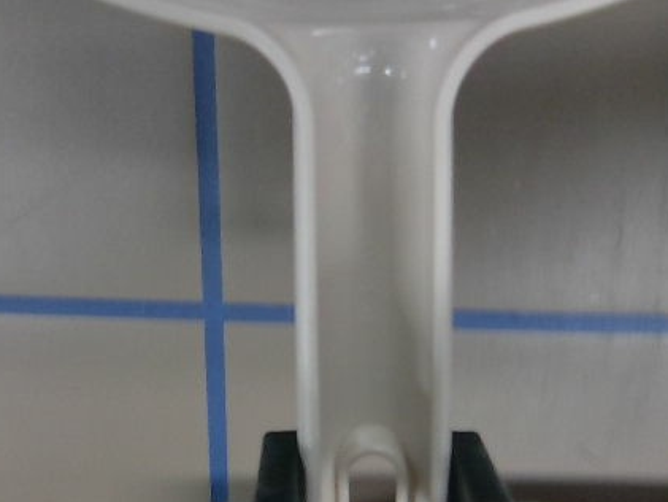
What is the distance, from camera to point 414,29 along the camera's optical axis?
0.143 meters

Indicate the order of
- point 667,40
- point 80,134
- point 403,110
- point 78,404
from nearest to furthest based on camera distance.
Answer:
point 403,110, point 667,40, point 80,134, point 78,404

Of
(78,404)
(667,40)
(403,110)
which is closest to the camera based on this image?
(403,110)

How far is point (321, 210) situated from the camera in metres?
0.142

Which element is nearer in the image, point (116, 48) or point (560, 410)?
point (116, 48)

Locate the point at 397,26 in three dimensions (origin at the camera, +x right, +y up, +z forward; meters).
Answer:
(0.012, 0.043, 0.144)

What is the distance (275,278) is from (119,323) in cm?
8.0

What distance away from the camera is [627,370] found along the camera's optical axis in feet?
1.146

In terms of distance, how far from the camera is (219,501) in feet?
1.232

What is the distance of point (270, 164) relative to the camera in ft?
1.100

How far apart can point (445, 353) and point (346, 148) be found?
1.70 inches

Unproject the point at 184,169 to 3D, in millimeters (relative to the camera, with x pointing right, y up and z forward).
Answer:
(-68, 37, 338)

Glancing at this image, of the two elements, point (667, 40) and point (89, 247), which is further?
point (89, 247)

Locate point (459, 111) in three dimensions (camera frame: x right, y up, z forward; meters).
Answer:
(0.054, 0.060, 0.326)

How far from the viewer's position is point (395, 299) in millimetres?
144

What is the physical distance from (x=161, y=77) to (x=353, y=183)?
21.2 centimetres

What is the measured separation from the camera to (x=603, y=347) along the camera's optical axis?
1.140ft

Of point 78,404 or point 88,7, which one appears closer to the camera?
point 88,7

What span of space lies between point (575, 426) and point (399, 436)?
240 millimetres

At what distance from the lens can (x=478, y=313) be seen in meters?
0.346

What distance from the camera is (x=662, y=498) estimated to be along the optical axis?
364 mm

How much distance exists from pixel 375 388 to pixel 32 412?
0.924 feet

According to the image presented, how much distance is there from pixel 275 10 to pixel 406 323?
0.070 metres
